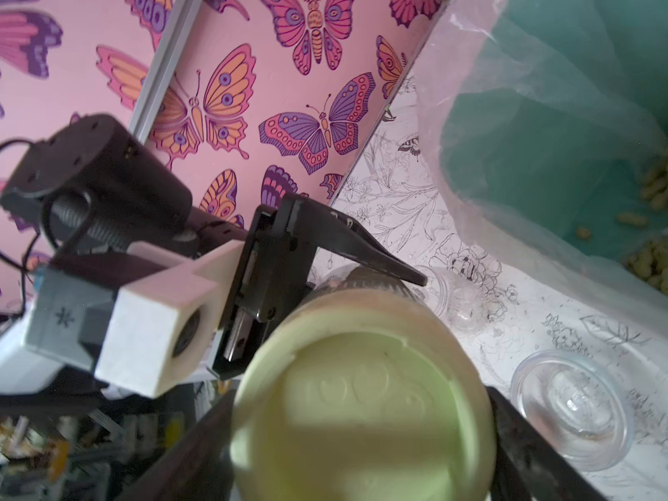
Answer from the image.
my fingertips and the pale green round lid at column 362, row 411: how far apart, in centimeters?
The gap from the gripper tips to the pale green round lid at column 362, row 411 is around 1.0 centimeters.
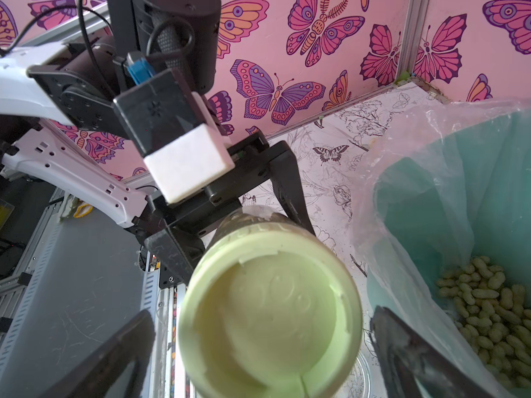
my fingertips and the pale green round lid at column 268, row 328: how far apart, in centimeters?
The gap from the gripper tips to the pale green round lid at column 268, row 328 is around 0.8 centimeters.
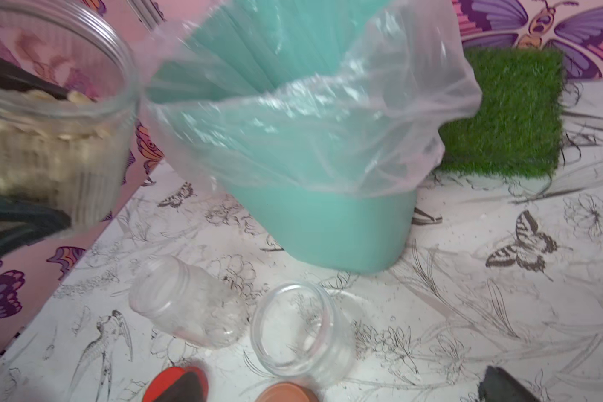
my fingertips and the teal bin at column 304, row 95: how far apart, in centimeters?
The gap from the gripper tips to the teal bin at column 304, row 95 is around 13.3 centimeters.
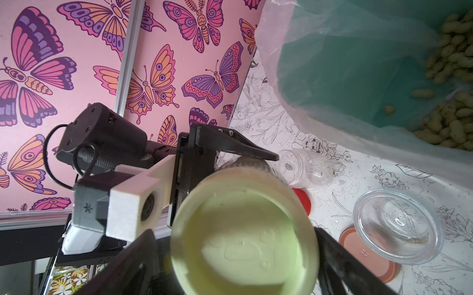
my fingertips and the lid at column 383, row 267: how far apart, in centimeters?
The gap from the gripper tips to the lid at column 383, row 267 is around 32.6 centimeters.
